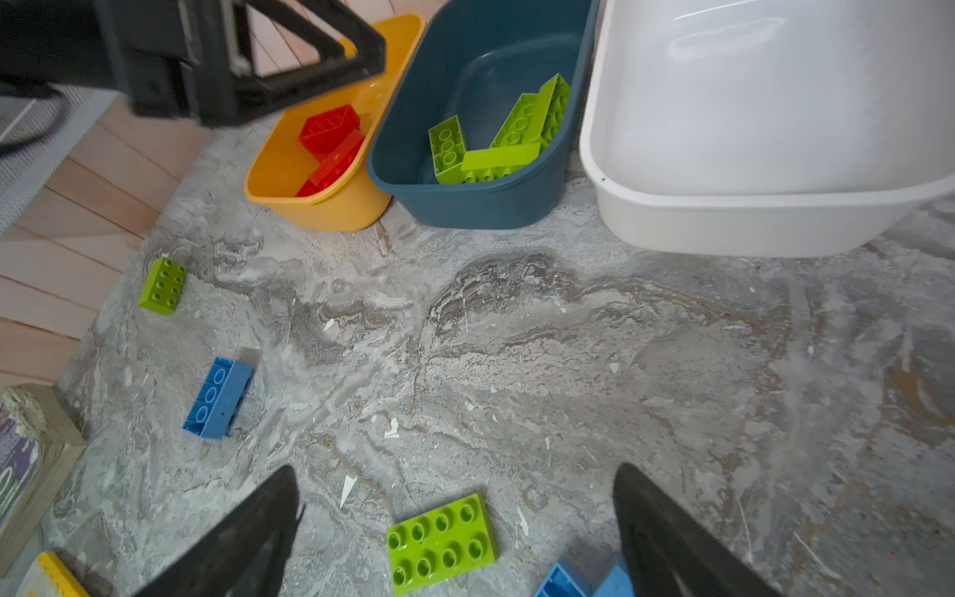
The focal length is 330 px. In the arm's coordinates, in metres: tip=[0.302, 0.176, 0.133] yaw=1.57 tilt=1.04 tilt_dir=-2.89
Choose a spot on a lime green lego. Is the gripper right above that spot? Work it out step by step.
Lime green lego: at (442, 544)
Where the gripper would land: (545, 493)
Error right in the image ≈ -0.061 m
Error up in the image ≈ -0.024 m
Image right, in the arm's axes = (cos(yaw), sin(yaw)) = (cos(1.57), sin(1.57)) = (0.001, 1.000)
Image up, in the arm's axes = (-sin(yaw), cos(yaw)) = (-1.000, 0.001)
Move = error right * image right + error up * image up = -0.061 * (0.001, 1.000) + (-0.024) * (-1.000, 0.001) = (0.024, -0.061) m
New position = tip + move = (0.302, 0.176) + (0.024, -0.061) = (0.326, 0.115) m
Length of the move = sqrt(0.024^2 + (-0.061)^2) = 0.066 m
Lined up (within 0.02 m)? 0.066 >= 0.02, so no
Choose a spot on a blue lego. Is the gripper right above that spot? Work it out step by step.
Blue lego: at (224, 388)
Where the gripper would land: (545, 493)
Error right in the image ≈ -0.281 m
Error up in the image ≈ 0.080 m
Image right, in the arm's axes = (cos(yaw), sin(yaw)) = (cos(1.57), sin(1.57)) = (0.001, 1.000)
Image up, in the arm's axes = (-sin(yaw), cos(yaw)) = (-1.000, 0.001)
Move = error right * image right + error up * image up = -0.281 * (0.001, 1.000) + 0.080 * (-1.000, 0.001) = (-0.080, -0.281) m
New position = tip + move = (0.302, 0.176) + (-0.080, -0.281) = (0.222, -0.105) m
Length of the move = sqrt((-0.080)^2 + (-0.281)^2) = 0.292 m
Lined up (within 0.02 m)? 0.292 >= 0.02, so no
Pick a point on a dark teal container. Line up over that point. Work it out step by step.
Dark teal container: at (492, 48)
Where the gripper would land: (545, 493)
Error right in the image ≈ -0.001 m
Error up in the image ≈ 0.406 m
Image right, in the arm's axes = (cos(yaw), sin(yaw)) = (cos(1.57), sin(1.57)) = (0.001, 1.000)
Image up, in the arm's axes = (-sin(yaw), cos(yaw)) = (-1.000, 0.001)
Move = error right * image right + error up * image up = -0.001 * (0.001, 1.000) + 0.406 * (-1.000, 0.001) = (-0.406, -0.001) m
New position = tip + move = (0.302, 0.176) + (-0.406, -0.001) = (-0.104, 0.175) m
Length of the move = sqrt((-0.406)^2 + (-0.001)^2) = 0.406 m
Lined up already (within 0.02 m)? 0.406 >= 0.02, so no
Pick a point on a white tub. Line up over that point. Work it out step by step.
White tub: at (767, 135)
Where the gripper would land: (545, 493)
Error right in the image ≈ 0.177 m
Error up in the image ≈ 0.198 m
Image right, in the arm's axes = (cos(yaw), sin(yaw)) = (cos(1.57), sin(1.57)) = (0.001, 1.000)
Image up, in the arm's axes = (-sin(yaw), cos(yaw)) = (-1.000, 0.001)
Move = error right * image right + error up * image up = 0.177 * (0.001, 1.000) + 0.198 * (-1.000, 0.001) = (-0.198, 0.177) m
New position = tip + move = (0.302, 0.176) + (-0.198, 0.177) = (0.104, 0.353) m
Length of the move = sqrt((-0.198)^2 + 0.177^2) = 0.266 m
Lined up already (within 0.02 m)? 0.266 >= 0.02, so no
